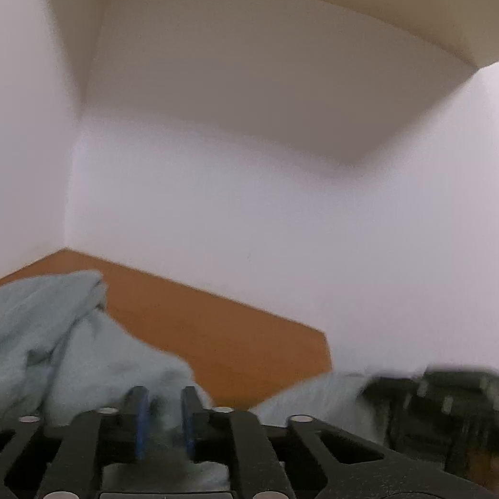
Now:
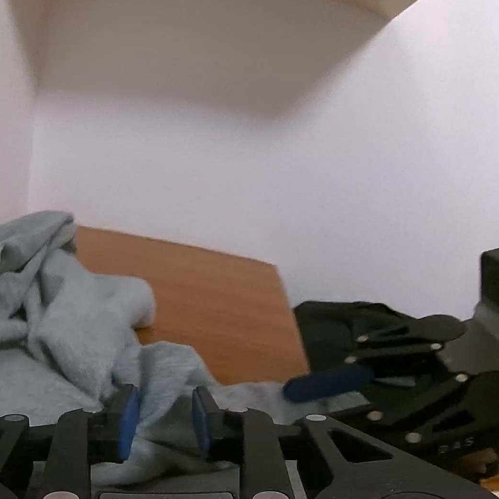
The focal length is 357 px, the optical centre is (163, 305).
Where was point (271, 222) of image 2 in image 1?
[326, 287]
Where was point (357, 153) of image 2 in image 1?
[428, 220]
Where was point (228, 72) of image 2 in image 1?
[298, 111]
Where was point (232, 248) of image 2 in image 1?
[280, 309]
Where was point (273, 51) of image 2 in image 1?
[350, 92]
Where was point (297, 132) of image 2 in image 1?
[367, 190]
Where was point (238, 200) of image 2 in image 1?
[293, 258]
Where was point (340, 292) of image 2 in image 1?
[385, 365]
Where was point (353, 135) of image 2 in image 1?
[427, 199]
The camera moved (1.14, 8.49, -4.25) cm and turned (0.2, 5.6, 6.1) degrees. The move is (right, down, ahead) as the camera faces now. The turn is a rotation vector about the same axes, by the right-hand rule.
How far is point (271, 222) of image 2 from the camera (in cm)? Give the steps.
Match in image 1: (326, 287)
Lens distortion: too large to triangulate
Depth by eye ≈ 54.2 cm
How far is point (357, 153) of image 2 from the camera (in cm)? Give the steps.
Match in image 1: (428, 220)
Lens distortion: too large to triangulate
Depth by eye ≈ 45.9 cm
